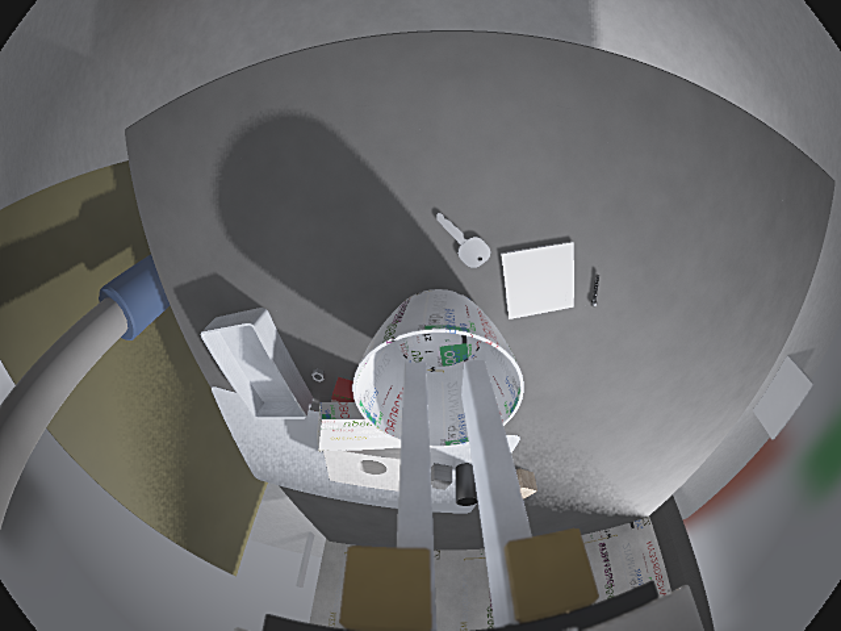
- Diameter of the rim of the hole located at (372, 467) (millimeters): 39
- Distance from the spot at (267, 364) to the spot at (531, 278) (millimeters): 294
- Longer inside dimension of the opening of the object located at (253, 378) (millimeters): 130
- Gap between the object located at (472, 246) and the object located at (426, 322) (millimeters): 25
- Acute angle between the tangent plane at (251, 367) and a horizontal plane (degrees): 0
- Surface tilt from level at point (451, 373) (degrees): 73
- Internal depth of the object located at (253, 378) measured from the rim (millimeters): 26
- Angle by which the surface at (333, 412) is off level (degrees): 90
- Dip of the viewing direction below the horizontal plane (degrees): 58
